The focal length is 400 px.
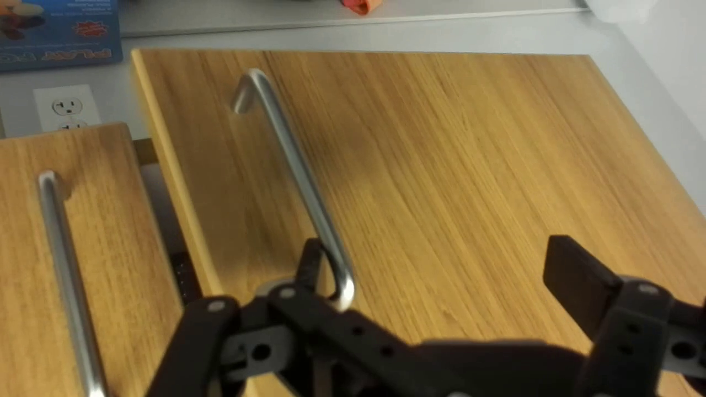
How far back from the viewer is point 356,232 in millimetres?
181

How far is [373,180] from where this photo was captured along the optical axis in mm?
197

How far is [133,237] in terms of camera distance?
20.1cm

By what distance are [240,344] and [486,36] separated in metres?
1.026

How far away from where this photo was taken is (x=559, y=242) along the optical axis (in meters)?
0.149

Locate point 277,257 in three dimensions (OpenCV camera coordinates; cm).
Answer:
(-3.1, 2.4, 16.4)

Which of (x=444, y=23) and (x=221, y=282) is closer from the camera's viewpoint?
(x=221, y=282)

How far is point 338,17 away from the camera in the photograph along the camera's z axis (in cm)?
82.9

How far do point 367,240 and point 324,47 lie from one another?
27.12 inches

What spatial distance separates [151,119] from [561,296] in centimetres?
18.0

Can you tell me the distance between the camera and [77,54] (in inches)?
22.04

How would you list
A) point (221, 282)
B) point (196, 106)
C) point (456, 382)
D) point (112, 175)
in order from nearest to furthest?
1. point (456, 382)
2. point (221, 282)
3. point (196, 106)
4. point (112, 175)

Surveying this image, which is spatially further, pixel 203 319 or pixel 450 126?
pixel 450 126

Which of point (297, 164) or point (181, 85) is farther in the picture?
point (181, 85)

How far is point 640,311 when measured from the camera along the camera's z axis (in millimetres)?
103

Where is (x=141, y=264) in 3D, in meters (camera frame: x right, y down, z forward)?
(-0.103, 0.032, 0.196)

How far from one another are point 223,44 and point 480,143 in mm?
618

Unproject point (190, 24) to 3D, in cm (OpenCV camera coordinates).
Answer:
(-28.3, -30.1, 69.8)

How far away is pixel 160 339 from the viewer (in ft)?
0.608

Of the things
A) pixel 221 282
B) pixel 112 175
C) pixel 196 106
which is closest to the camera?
pixel 221 282

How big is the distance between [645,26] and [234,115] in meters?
1.383

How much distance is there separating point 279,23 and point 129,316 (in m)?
0.701

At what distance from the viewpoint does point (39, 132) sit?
55.3cm
